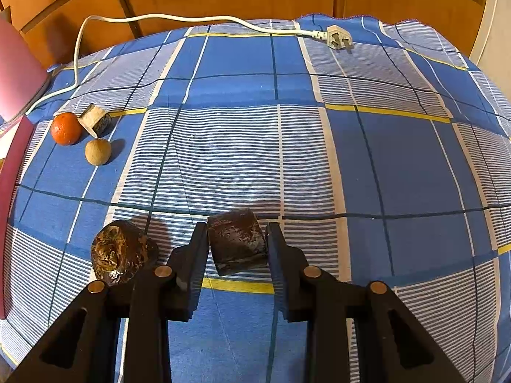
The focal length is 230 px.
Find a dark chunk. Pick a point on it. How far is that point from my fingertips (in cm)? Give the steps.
Where the fingertips would meet: pixel (238, 230), depth ~ 12.9 cm
Dark chunk: pixel (237, 244), depth ~ 10.9 cm
Forward = object depth - fingertip depth = 10.9 - 12.9 = -2.0 cm
Right of the fingertips ~ -0.1 cm
Down from the fingertips ~ 0.2 cm
Total distance = sqrt(forward**2 + right**2 + down**2) = sqrt((-2.0)**2 + (-0.1)**2 + 0.2**2) = 2.0 cm
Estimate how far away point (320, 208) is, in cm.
14.2
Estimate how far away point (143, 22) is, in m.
0.349
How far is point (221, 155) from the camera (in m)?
0.176
